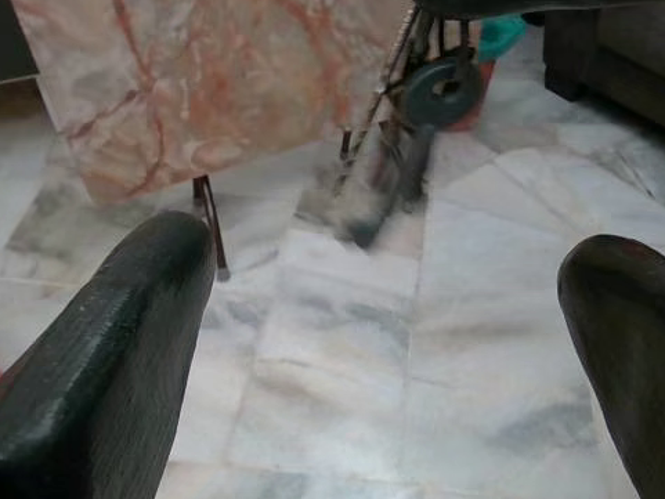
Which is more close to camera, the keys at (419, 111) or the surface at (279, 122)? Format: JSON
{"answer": "keys at (419, 111)"}
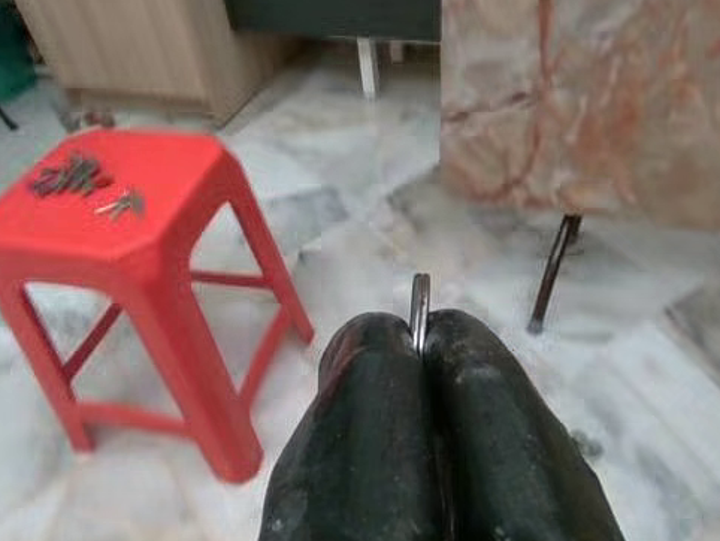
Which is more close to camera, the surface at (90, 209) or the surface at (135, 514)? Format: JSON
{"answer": "surface at (90, 209)"}
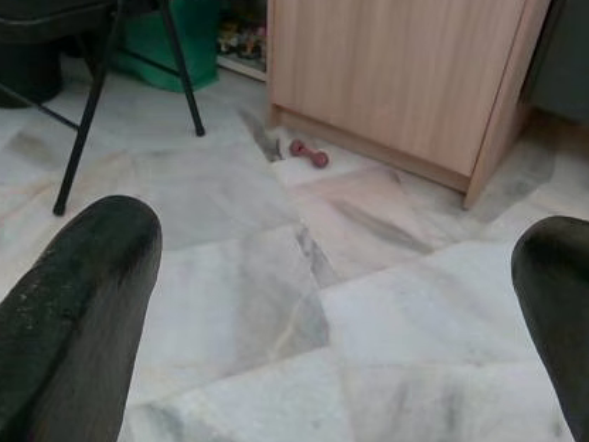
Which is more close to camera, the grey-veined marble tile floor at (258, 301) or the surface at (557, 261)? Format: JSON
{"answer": "surface at (557, 261)"}
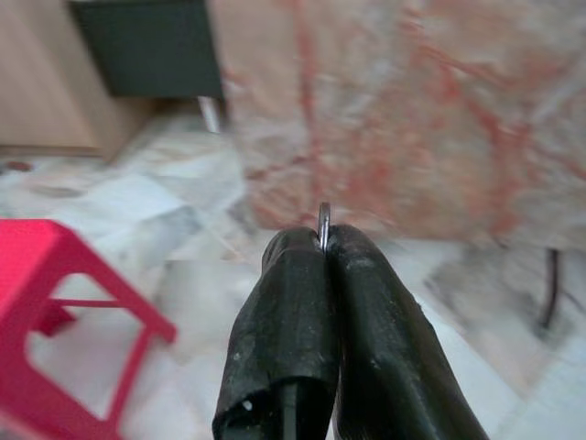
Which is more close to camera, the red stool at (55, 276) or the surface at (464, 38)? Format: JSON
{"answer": "surface at (464, 38)"}
